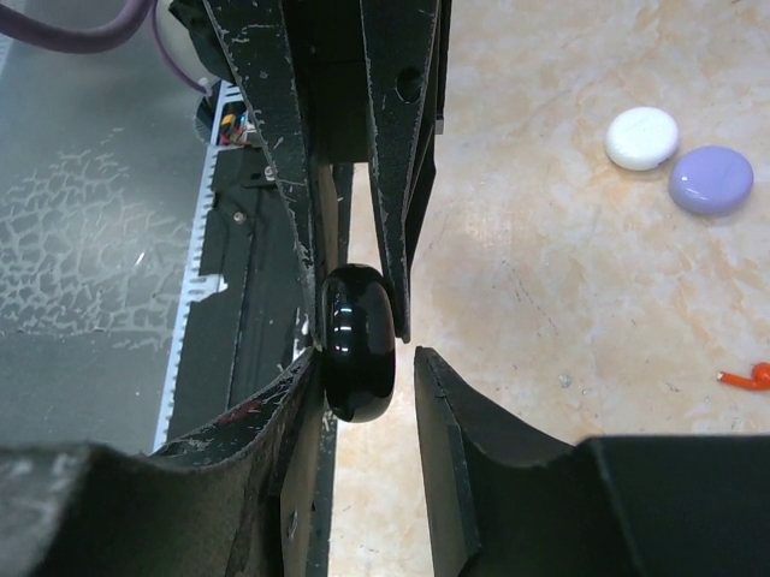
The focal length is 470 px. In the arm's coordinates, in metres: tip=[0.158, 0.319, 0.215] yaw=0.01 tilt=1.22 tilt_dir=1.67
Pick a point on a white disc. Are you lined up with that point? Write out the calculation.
White disc: at (643, 135)
Going straight down, the gripper lands at: (373, 356)
Gap right in the picture ~ 0.156 m
Gap up in the picture ~ 0.188 m
Picture right, in the arm's axes = (cos(yaw), sin(yaw)) = (cos(0.01), sin(0.01)) = (1.000, 0.010)
Picture up, in the arm's axes = (-sin(yaw), cos(yaw)) = (-0.010, 1.000)
Move = gap right * picture right + gap up * picture up = 0.156 * (1.000, 0.010) + 0.188 * (-0.010, 1.000) = (0.154, 0.190) m
Target = tip + move = (0.158, 0.319) + (0.154, 0.190) = (0.312, 0.509) m
Length of the move = sqrt(0.154**2 + 0.190**2) = 0.245 m
Lined up (within 0.02 m)? 0.245 >= 0.02, so no
